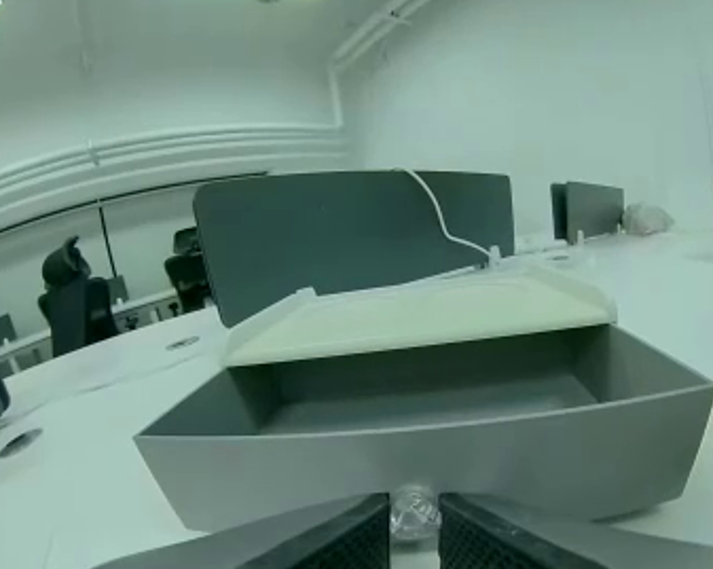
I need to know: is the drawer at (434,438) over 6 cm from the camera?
Yes.
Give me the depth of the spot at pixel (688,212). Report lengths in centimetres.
123.1
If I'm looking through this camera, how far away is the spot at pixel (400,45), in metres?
2.786
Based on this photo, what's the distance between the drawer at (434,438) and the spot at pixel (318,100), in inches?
153.8
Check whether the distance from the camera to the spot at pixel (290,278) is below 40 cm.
No.
